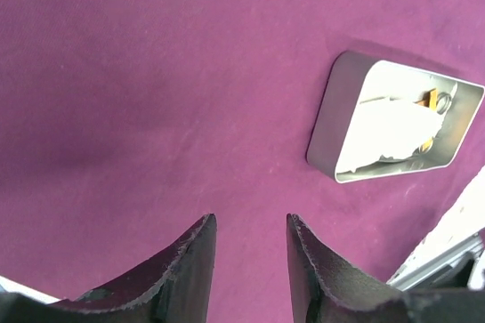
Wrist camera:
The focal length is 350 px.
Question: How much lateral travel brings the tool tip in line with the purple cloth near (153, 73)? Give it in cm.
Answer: left: 4.6cm

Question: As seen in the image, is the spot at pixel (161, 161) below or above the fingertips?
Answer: above

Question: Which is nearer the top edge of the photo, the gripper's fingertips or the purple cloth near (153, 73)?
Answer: the purple cloth near (153, 73)

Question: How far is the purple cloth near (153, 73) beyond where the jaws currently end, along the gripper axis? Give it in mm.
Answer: 57mm

